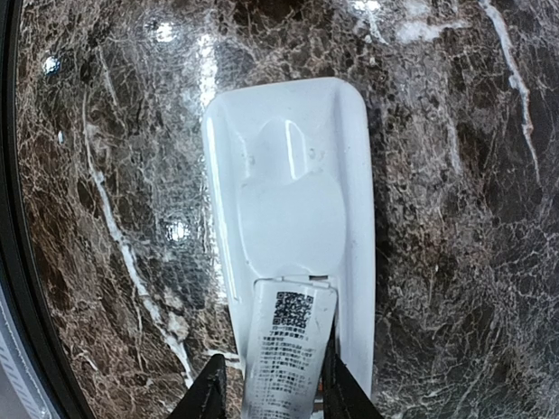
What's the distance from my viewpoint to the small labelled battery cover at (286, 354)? Depth: 3.5in.
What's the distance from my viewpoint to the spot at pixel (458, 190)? Depth: 3.7in.
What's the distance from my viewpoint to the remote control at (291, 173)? Depth: 3.2in.
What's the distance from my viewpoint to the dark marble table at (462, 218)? Depth: 3.7in.
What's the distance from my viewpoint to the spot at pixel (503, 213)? Depth: 3.6in.
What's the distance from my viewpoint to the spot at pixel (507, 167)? Depth: 3.5in.
